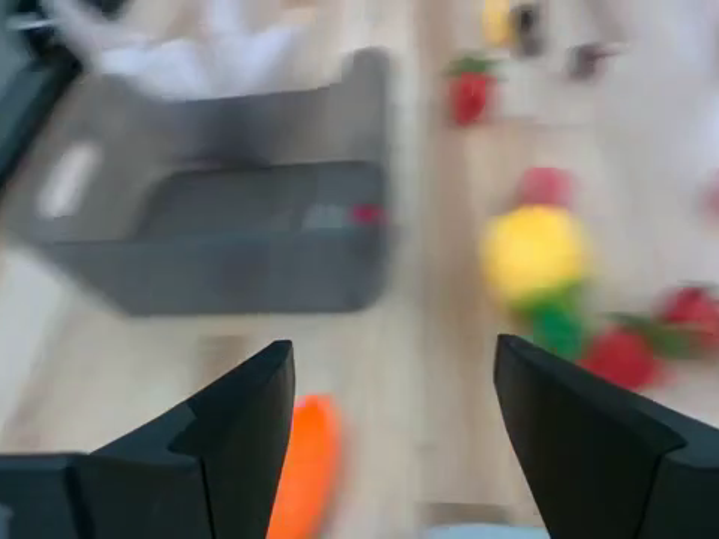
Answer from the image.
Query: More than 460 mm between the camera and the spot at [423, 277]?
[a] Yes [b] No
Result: [b] No
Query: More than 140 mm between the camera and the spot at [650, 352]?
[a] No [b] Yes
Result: [b] Yes
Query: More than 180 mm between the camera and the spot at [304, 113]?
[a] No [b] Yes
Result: [b] Yes
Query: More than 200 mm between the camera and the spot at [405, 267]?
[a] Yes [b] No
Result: [a] Yes
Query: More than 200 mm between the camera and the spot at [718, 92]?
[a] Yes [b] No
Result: [a] Yes
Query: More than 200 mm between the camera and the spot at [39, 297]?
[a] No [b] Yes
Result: [b] Yes
